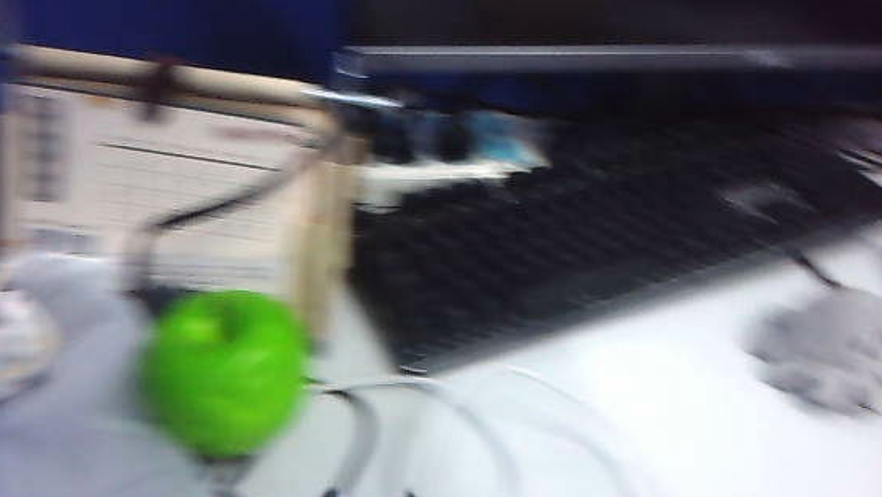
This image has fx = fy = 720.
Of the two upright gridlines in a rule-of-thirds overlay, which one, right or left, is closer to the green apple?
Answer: left
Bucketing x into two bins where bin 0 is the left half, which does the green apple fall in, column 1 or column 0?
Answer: column 0
